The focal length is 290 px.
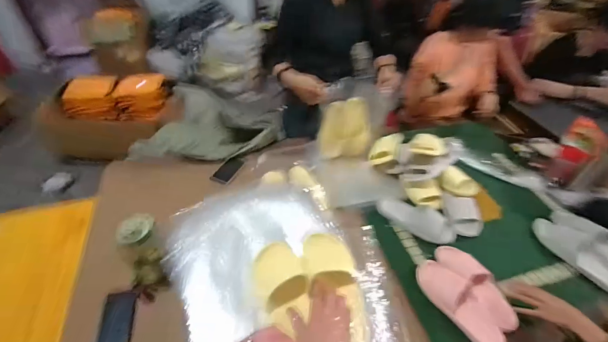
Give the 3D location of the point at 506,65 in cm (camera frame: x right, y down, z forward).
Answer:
(108.2, -56.5, 155.9)

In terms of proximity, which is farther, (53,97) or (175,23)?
(175,23)

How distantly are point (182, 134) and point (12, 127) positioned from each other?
1.573 metres

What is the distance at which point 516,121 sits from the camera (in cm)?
158.0

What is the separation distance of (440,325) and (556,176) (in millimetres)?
1029

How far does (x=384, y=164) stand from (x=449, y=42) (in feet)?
2.753

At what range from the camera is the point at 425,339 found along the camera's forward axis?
79.6 cm

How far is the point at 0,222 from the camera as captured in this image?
91.4cm

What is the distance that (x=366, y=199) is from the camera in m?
1.229

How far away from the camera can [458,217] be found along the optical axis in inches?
41.85

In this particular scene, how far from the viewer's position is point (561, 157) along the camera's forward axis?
4.357 feet

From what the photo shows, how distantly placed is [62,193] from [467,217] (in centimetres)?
241.5

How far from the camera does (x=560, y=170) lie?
132.7 cm

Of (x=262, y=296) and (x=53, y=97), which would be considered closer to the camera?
(x=262, y=296)

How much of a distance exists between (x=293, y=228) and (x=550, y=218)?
1063 mm

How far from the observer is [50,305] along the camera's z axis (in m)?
0.869

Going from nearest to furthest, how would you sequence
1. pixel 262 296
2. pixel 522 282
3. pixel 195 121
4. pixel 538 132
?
1. pixel 262 296
2. pixel 522 282
3. pixel 195 121
4. pixel 538 132

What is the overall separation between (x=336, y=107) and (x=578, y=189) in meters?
1.143

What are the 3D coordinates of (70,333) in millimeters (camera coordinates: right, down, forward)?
(-611, 426, 766)

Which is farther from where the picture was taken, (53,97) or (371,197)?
(53,97)

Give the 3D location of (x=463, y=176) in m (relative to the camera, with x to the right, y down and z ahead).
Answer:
(0.624, 0.022, 1.141)

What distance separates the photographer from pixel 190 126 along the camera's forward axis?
50.25 inches

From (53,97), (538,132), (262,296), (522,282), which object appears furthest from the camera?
(53,97)
